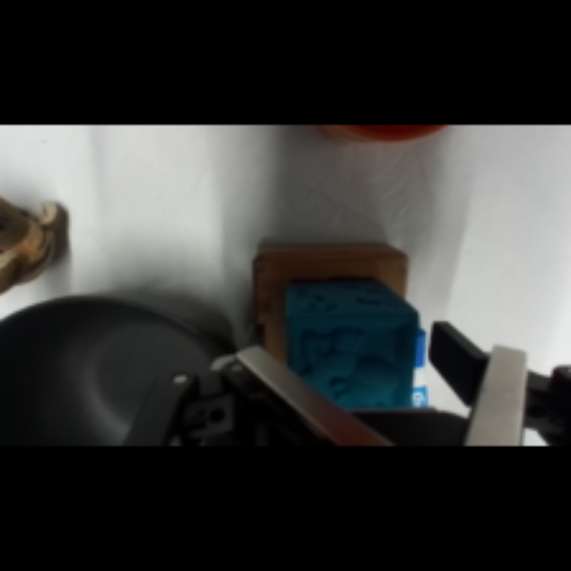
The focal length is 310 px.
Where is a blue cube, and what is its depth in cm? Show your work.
Pixel: (353, 342)
Endpoints: (289, 345), (416, 345)
Size in pixels = 416 − 289 = 127 px
Physical size ≈ 5.6 cm
Depth = focal length × physical size / size in pixels = 310 × 5.6 / 127 = 13.7 cm
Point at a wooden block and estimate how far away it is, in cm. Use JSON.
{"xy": [276, 268], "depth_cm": 17.3}
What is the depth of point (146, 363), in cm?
22.8
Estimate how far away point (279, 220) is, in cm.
20.2
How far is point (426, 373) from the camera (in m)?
0.230
